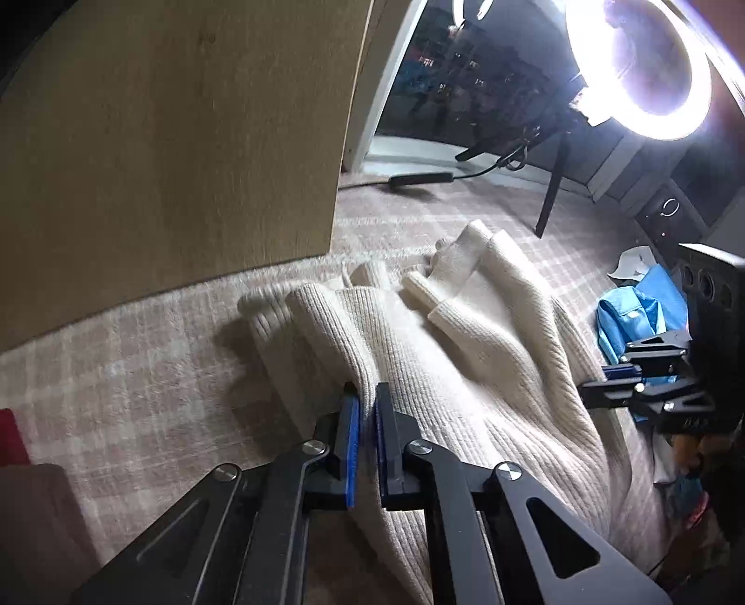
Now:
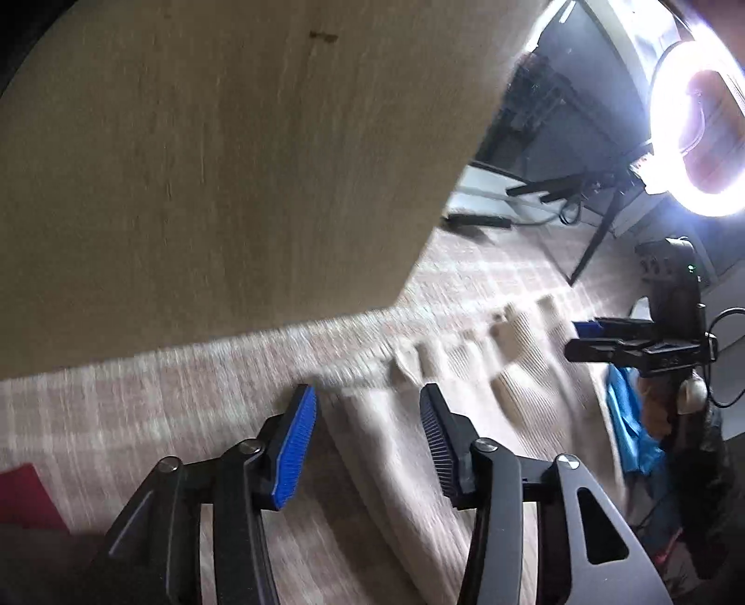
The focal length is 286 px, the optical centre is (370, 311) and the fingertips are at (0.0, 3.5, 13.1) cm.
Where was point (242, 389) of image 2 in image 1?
[186, 327]
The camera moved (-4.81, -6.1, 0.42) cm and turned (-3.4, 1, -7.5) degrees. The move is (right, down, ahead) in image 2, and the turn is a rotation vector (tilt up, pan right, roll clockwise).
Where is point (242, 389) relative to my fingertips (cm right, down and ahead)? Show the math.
Match in image 1: (186, 327)
Lens distortion: too large to triangulate
Depth by eye ≈ 15.3 cm
Right of the camera ≈ -7.6 cm
Down from the camera ≈ 4.6 cm
From the fingertips = (right, down, depth) - fingertips = (-7.6, 4.6, 15.3) - (0.0, 3.5, 13.1) = (-7.6, 1.1, 2.2) cm
Between the fingers? no
